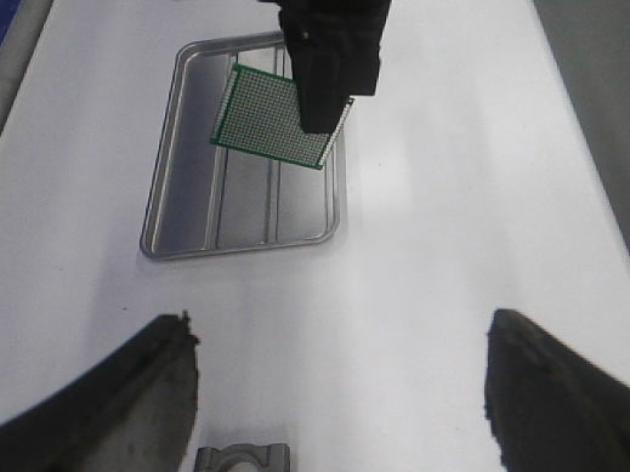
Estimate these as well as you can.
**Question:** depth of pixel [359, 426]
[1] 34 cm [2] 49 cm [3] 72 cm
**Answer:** [1] 34 cm

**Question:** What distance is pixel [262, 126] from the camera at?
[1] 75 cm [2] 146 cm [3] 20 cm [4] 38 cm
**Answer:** [4] 38 cm

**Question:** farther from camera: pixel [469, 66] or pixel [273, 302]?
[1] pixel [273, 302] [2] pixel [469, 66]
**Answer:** [2] pixel [469, 66]

